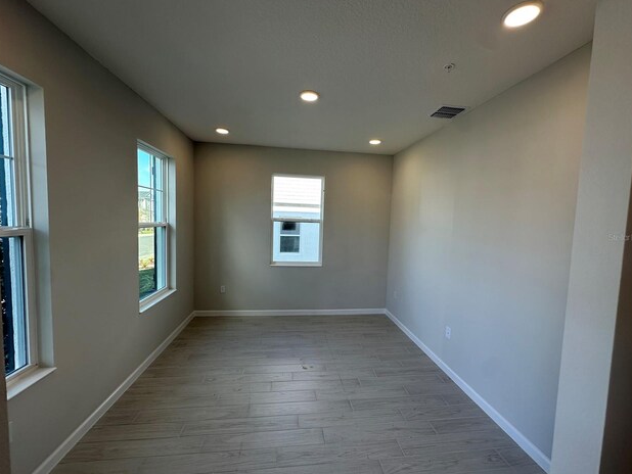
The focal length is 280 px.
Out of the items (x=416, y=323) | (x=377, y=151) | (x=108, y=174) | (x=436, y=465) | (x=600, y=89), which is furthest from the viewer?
(x=377, y=151)

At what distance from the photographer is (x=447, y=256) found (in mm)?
2771

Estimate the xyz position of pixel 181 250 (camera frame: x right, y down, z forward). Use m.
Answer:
(-1.71, 0.18, 3.53)

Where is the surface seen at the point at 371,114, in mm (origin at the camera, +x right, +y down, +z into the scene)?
(536, -1173, 2635)

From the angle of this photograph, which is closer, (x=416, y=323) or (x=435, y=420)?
(x=435, y=420)

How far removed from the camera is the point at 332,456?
172cm

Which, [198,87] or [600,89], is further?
[198,87]

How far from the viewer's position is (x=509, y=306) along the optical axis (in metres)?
2.00

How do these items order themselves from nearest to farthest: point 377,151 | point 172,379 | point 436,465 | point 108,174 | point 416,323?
point 436,465 < point 108,174 < point 172,379 < point 416,323 < point 377,151

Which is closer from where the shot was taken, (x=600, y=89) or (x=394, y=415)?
(x=600, y=89)

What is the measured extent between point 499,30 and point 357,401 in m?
2.63

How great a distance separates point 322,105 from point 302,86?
39 cm

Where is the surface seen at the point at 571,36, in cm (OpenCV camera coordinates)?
(136, -107, 145)

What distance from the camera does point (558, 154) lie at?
1663mm

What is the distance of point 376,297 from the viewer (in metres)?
4.42

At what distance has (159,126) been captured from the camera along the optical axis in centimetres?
280

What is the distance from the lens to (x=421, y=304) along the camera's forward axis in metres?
3.28

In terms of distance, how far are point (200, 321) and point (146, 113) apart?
2.70 metres

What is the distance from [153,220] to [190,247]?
0.89 meters

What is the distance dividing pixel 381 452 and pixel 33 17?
312 centimetres

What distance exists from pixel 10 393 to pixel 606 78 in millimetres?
2990

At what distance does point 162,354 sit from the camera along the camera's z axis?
2.95 m

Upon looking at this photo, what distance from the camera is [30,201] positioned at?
151cm
